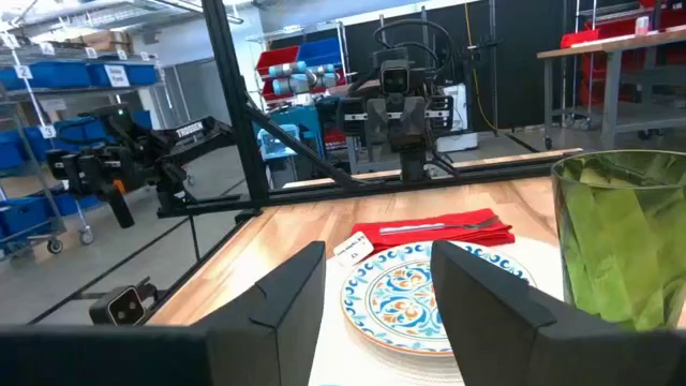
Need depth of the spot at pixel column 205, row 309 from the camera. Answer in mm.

~451 millimetres

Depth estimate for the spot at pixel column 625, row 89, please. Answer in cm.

~320.5 centimetres

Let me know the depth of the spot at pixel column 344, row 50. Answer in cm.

~435.2 centimetres

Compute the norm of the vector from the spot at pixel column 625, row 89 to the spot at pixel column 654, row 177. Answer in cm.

~393.3 centimetres

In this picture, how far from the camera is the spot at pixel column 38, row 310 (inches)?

~83.3 inches

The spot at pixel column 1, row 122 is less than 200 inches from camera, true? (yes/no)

Yes

